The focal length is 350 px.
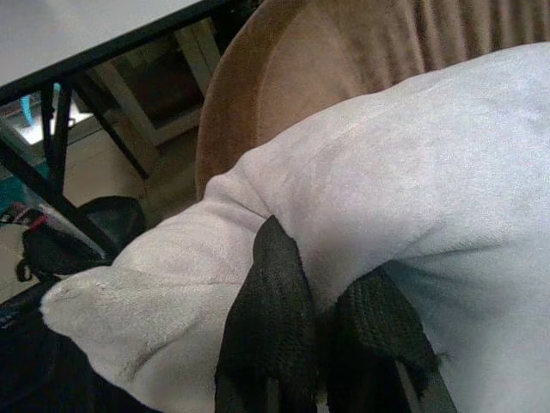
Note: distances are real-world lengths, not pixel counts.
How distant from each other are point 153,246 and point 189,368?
0.132 feet

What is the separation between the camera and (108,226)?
3.382 ft

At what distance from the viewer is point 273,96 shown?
1.406 ft

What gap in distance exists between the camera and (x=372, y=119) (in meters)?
0.089

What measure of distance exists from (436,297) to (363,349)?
2.6cm

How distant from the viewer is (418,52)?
1.634ft

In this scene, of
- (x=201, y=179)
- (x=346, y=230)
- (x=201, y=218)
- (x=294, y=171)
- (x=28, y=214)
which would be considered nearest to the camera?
(x=346, y=230)

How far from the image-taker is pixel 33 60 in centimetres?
50.2

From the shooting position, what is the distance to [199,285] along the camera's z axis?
0.097 metres

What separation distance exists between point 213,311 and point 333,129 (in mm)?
59

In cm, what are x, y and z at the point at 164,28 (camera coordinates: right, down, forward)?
(-17.0, -27.0, 51.8)

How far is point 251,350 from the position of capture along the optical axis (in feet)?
0.198

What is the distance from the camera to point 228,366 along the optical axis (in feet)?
0.200

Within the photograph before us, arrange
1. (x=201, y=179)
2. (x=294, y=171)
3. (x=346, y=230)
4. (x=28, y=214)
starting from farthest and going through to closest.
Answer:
(x=28, y=214) > (x=201, y=179) > (x=294, y=171) > (x=346, y=230)

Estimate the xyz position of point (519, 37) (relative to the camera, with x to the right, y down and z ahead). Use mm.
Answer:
(343, -245, 492)

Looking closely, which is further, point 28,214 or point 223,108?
point 28,214

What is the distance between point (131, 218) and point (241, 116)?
767mm

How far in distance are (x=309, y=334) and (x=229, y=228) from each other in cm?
6.4

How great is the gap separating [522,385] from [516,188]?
54mm

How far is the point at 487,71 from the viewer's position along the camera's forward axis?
0.319ft

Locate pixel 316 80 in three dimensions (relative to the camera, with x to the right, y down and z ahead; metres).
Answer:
(0.051, -0.170, 0.460)

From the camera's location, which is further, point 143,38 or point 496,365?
point 143,38

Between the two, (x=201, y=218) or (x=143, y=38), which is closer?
(x=201, y=218)
